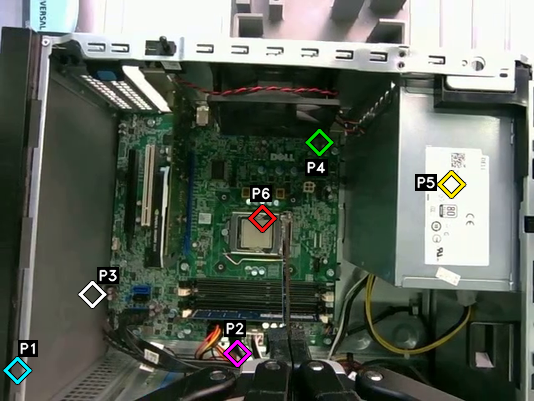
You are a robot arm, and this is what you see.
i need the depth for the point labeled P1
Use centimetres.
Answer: 20.5
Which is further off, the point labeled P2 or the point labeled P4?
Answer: point labeled P4
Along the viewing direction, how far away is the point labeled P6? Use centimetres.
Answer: 35.3
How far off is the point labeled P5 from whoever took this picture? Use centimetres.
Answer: 21.9
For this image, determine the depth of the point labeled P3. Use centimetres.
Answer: 32.6
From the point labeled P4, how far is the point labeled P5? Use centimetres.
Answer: 16.6
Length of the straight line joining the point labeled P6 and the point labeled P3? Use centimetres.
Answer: 18.5
